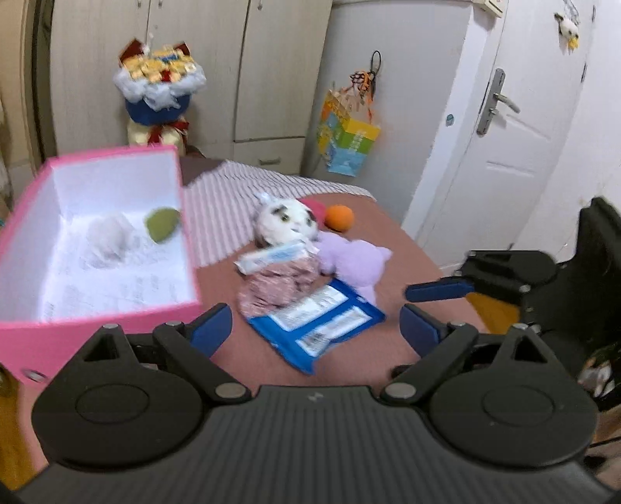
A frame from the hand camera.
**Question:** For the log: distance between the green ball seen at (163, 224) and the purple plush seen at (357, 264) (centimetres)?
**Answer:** Looks like 25.7 centimetres.

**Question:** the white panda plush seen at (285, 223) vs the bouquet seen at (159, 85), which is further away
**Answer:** The bouquet lies farther out.

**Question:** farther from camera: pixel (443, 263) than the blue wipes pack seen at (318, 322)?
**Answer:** yes

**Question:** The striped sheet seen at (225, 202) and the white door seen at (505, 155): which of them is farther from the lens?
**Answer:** The white door is the farther one.

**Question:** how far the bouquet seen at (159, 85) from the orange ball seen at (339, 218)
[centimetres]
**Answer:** Approximately 56.7 centimetres.

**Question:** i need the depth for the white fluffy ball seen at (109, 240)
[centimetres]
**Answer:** Close to 28.0 centimetres.

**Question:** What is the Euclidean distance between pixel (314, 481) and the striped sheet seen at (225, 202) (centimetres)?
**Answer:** Just about 44.9 centimetres.

